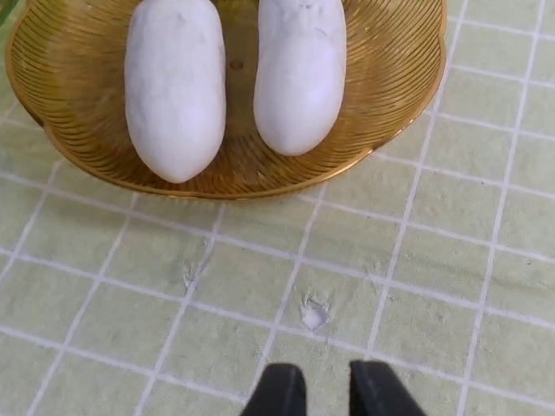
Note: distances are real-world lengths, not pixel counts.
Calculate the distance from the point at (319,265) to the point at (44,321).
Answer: 14.0 centimetres
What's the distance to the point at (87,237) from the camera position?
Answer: 39.2 centimetres
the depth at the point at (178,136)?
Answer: 37.7 centimetres
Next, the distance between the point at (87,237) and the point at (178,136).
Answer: 7.3 centimetres
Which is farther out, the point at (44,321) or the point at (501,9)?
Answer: the point at (501,9)
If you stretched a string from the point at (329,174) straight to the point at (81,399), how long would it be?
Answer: 15.9 centimetres
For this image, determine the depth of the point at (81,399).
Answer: 34.5 centimetres
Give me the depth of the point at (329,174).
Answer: 36.3 centimetres
